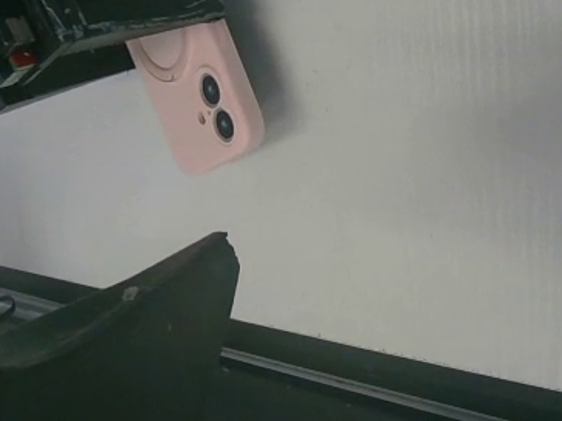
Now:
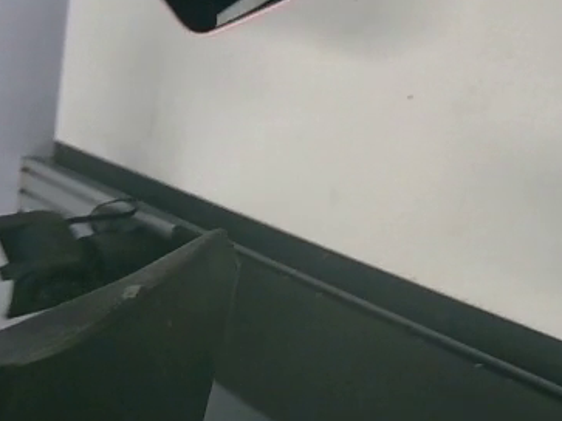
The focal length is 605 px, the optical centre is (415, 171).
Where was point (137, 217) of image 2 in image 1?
[16, 315]
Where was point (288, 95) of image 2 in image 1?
[120, 142]
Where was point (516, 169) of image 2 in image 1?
[396, 177]
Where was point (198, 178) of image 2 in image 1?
[68, 260]
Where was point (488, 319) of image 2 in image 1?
[421, 366]
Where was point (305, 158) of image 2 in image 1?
[164, 214]
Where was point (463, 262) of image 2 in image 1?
[372, 303]
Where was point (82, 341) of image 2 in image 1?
on the gripper
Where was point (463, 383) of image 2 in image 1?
out of view
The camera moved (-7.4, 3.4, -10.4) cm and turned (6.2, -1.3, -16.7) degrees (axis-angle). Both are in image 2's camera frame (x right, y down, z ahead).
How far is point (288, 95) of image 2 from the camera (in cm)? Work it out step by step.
Same point in image 1: (120, 142)
Lens distortion: small
With the camera's turn undone = (120, 142) rotated by (-6.2, 1.3, 16.7) degrees = (150, 126)
Parallax in x = 150 − 288 = -138 px
Pixels from centre = 150 − 415 = -265 px
Depth = (focal length × move right − pixels from centre × move ahead) / parallax = (605 × (-7.4) − (-265) × (-10.4)) / (-138) = (-4477 − 2756) / (-138) = -7233 / (-138) = 52.4 cm
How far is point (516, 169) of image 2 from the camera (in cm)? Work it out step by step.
Same point in image 1: (396, 177)
Lens distortion: small
With the camera's turn undone = (396, 177) rotated by (-6.2, 1.3, 16.7) degrees = (399, 238)
Parallax in x = 399 − 516 = -117 px
Pixels from centre = 399 − 415 = -16 px
Depth = (focal length × move right − pixels from centre × move ahead) / parallax = (605 × (-7.4) − (-16) × (-10.4)) / (-117) = (-4477 − 166.4) / (-117) = -4643.4 / (-117) = 39.7 cm
